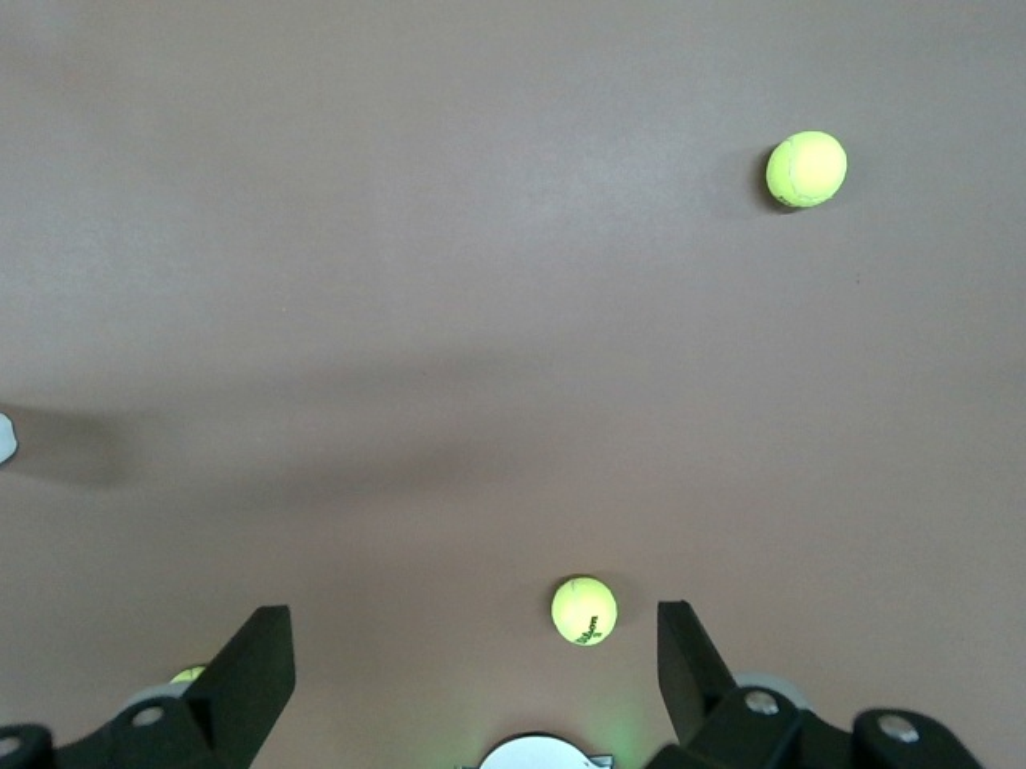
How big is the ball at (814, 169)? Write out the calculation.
True size ≈ 6.5 cm
Edges: (767, 169), (845, 169)
Size in pixels = 845 - 767 = 78 px
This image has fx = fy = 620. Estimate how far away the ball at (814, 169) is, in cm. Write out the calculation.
Distance from the camera = focal length * true size / size in pixels = 620 * 6.5 / 78 = 51.7 cm
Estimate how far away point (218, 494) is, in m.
0.668
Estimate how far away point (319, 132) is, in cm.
59.0
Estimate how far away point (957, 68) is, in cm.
56.9
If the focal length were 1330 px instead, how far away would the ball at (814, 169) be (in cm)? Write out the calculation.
Distance from the camera = focal length * true size / size in pixels = 1330 * 6.5 / 78 = 110.8 cm
